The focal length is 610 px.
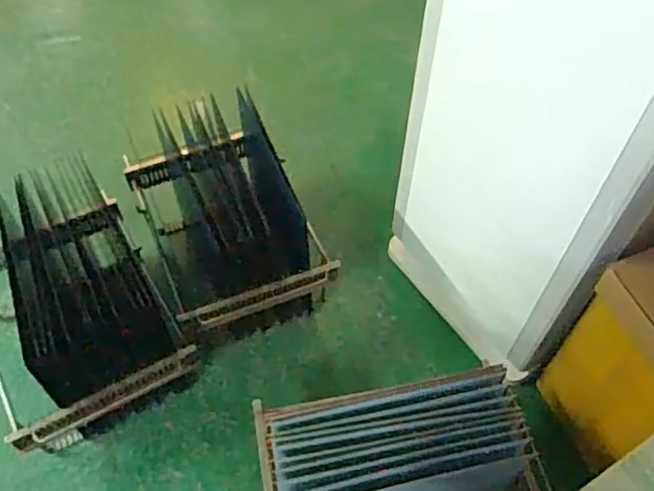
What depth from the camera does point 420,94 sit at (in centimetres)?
137.0

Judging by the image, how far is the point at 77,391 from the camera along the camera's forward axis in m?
1.34

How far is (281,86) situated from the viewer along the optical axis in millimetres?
2470

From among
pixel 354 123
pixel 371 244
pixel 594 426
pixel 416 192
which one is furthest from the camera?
pixel 354 123

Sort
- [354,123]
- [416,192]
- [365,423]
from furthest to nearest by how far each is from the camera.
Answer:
[354,123], [416,192], [365,423]

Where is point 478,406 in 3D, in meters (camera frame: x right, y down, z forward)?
(0.319, 0.341, 1.249)

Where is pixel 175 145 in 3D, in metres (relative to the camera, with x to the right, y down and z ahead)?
(-0.396, -0.261, 1.641)

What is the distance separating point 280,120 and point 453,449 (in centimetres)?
160.6

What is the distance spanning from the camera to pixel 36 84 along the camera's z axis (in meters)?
2.36

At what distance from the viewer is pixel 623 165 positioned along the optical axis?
0.98 metres

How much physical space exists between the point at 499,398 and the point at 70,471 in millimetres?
1023

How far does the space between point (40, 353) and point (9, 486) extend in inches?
15.83

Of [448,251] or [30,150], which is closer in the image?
[448,251]

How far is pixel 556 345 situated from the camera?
55.77 inches

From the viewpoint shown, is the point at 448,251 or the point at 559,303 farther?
the point at 448,251

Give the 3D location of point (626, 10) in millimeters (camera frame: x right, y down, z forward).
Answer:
(443, -346, 881)

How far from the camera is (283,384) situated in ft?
5.47

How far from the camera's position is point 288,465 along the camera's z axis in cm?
121.2

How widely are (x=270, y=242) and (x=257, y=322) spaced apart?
25.8 centimetres

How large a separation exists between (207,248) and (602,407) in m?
1.05

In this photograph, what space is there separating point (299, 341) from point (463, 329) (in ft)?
1.51

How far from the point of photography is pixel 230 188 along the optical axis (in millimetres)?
1581

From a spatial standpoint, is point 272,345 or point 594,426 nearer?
point 594,426
